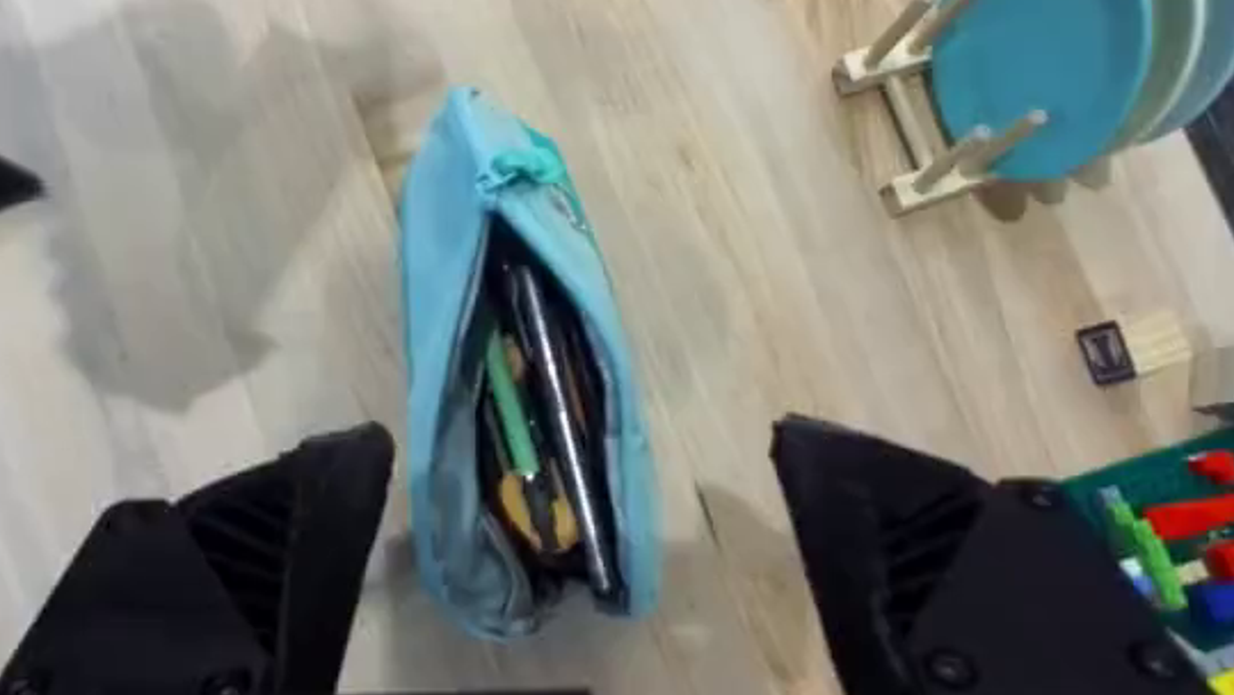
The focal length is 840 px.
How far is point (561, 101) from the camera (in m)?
0.417
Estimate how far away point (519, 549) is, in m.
0.351
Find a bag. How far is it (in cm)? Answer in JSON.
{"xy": [503, 270], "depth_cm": 34.8}
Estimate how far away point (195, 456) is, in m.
0.380
